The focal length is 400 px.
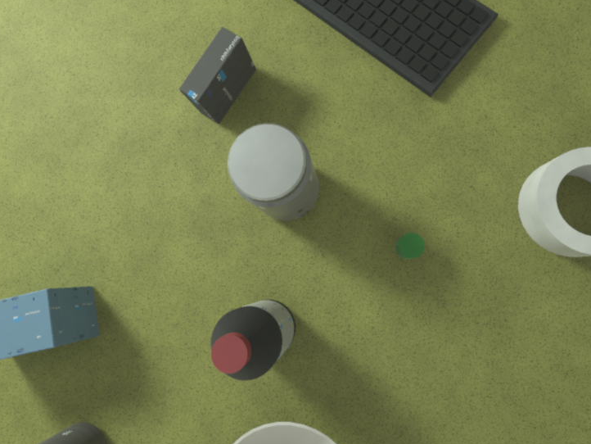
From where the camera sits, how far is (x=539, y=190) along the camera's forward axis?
0.415 meters

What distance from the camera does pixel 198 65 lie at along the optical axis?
457mm

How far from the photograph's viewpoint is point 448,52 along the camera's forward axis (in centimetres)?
47.7

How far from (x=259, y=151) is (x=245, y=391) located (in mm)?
285

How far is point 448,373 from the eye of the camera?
0.450 metres

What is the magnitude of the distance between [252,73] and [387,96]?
177mm

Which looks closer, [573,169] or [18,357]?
[573,169]

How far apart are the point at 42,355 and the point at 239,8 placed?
51.8cm

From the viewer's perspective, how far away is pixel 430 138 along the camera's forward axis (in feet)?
1.590

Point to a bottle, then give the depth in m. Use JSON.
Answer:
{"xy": [252, 339], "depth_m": 0.346}

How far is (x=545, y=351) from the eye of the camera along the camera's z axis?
43.9cm

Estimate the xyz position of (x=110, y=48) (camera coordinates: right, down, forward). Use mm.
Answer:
(-255, -240, 559)

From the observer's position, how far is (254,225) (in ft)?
1.642

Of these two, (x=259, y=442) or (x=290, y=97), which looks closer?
(x=259, y=442)

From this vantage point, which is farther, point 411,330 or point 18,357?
point 18,357

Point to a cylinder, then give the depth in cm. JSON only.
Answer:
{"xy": [410, 246], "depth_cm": 44.0}

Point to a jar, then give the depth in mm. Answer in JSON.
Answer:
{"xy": [273, 171], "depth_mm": 371}

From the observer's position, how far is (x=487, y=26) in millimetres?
479

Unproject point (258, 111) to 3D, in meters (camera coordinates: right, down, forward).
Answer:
(-0.048, -0.143, 0.519)

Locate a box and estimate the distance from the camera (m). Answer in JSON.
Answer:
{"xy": [219, 75], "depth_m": 0.459}

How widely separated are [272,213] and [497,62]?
0.336 meters
